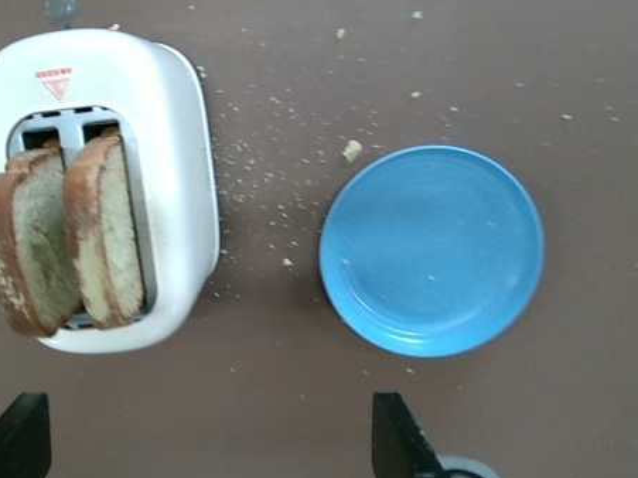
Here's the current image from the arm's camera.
Prompt: State whether the small crumb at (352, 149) appears to the left or right of the gripper in the photo.
(A) left
(B) right
Response: (B)

Prompt: Compared to the slice, is the blue plate at (432, 241) more to the left or to the right in this photo?
(A) right
(B) left
Response: (A)

Prompt: Picture-wise, does getting the small crumb to the blue plate at (432, 241) require moving it down or up?
(A) up
(B) down
Response: (B)

Prompt: What depth direction, closer to the camera or farther from it, takes the slice to the blue plate at (432, 241)?
(A) closer
(B) farther
Response: (B)

Prompt: Looking at the slice, would the small crumb have to come closer to the camera or go farther from it to end up there?
(A) closer
(B) farther
Response: (A)

